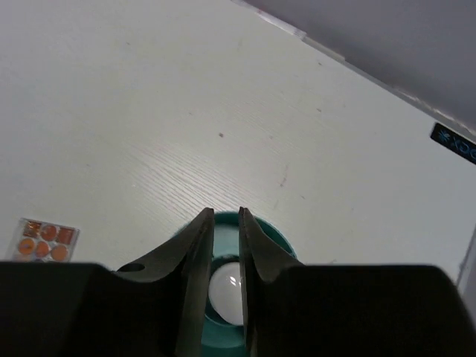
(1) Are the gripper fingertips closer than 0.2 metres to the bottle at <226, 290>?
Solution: Yes.
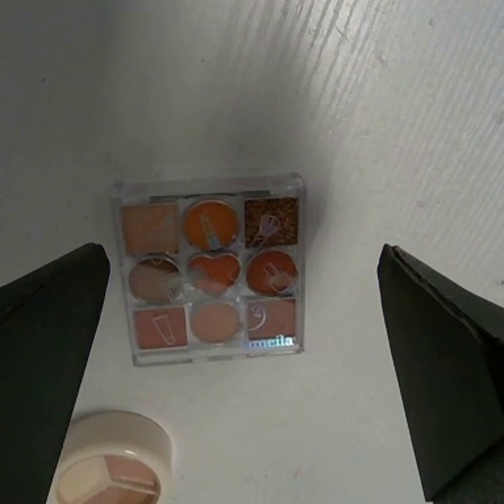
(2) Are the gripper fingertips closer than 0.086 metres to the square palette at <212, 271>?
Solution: Yes.
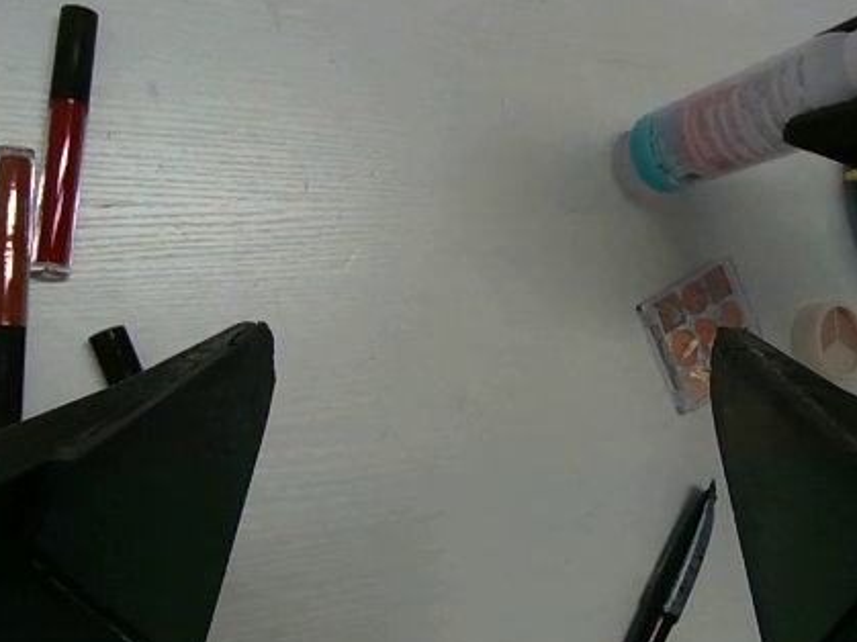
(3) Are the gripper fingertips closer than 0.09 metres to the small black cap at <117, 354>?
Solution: No.
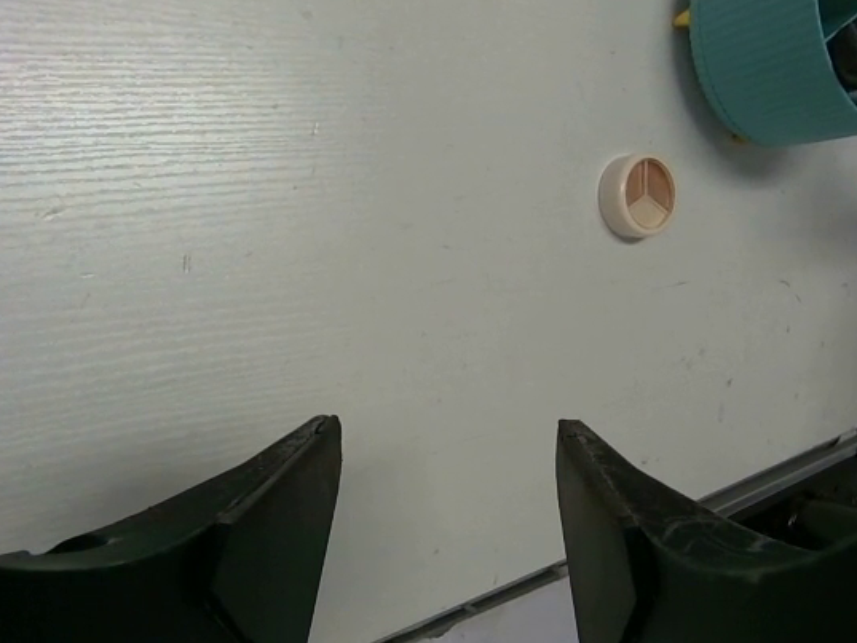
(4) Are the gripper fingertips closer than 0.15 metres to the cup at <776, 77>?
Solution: No.
